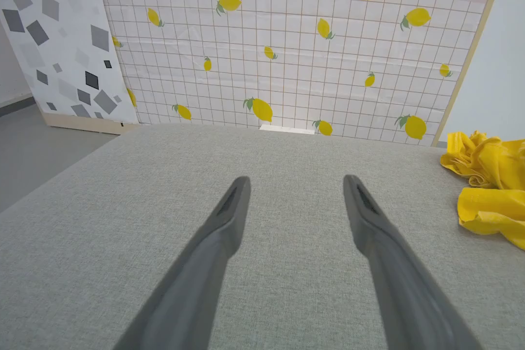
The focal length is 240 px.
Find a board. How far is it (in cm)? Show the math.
Pixel: (294, 63)
Edges: (122, 72), (465, 72)
Size in pixels = 465 − 122 = 343 px
Physical size ≈ 123.9 cm
Depth = focal length × physical size / size in pixels = 240 × 123.9 / 343 = 86.7 cm
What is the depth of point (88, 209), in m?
0.249
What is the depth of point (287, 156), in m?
0.346
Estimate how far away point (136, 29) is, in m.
0.822
